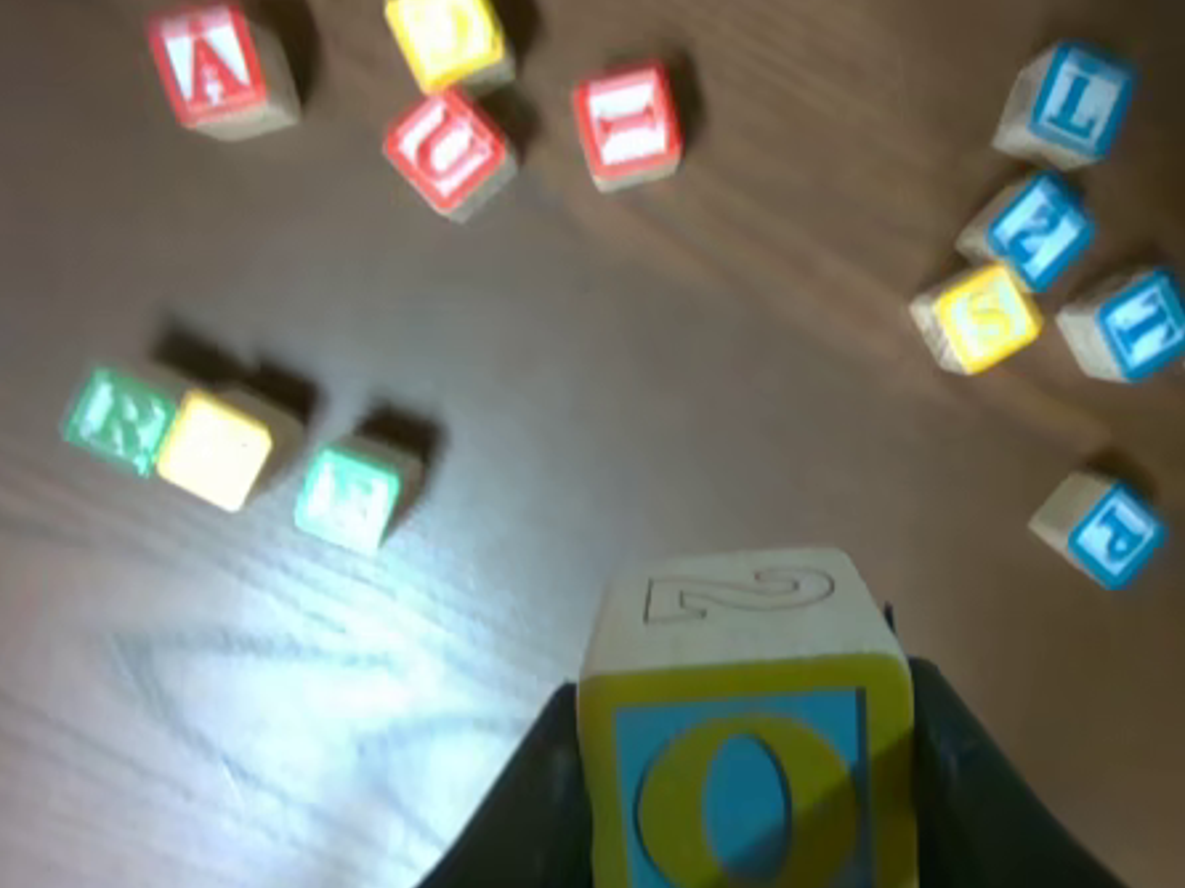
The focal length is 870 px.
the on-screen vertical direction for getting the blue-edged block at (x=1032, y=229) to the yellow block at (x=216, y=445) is down
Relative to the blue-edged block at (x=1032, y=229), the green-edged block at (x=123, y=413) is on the left in the image.
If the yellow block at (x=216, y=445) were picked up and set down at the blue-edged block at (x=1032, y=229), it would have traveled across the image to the right.
